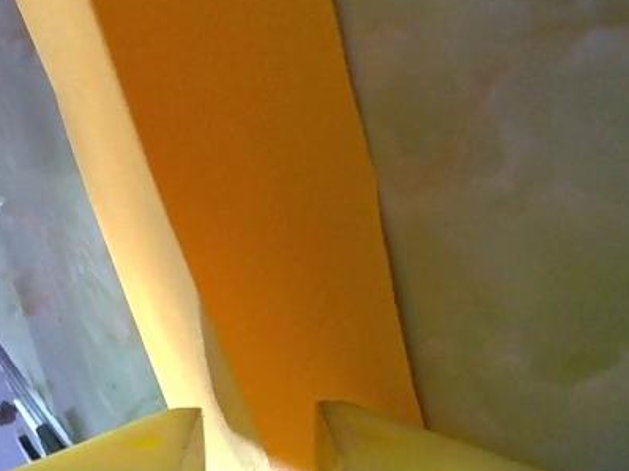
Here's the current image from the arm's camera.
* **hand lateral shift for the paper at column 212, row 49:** 0.2 inches to the left
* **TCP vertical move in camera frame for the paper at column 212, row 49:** Up
